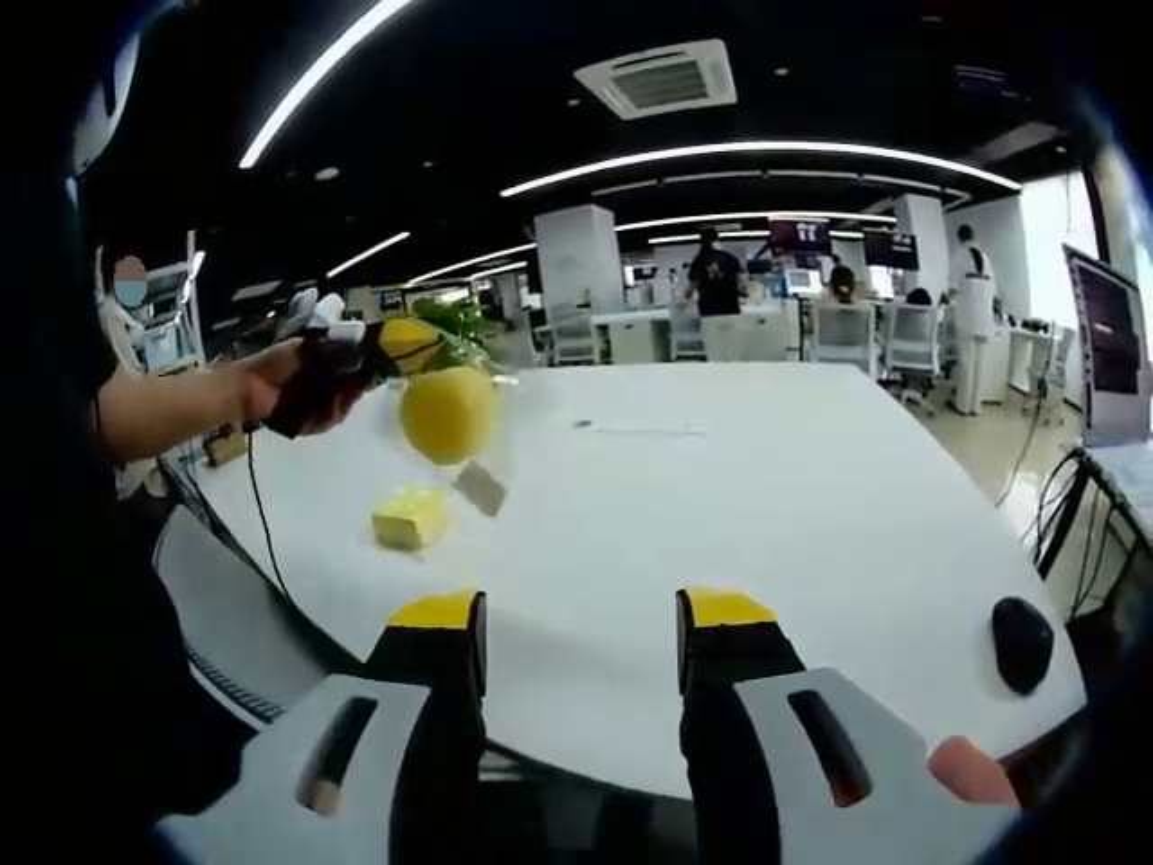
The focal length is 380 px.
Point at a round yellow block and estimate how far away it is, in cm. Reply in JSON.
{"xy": [451, 404], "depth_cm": 26.6}
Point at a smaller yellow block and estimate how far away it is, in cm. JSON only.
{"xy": [409, 521], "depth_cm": 41.3}
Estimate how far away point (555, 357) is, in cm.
375.2
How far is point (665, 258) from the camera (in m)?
5.443
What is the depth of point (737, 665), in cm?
6.4
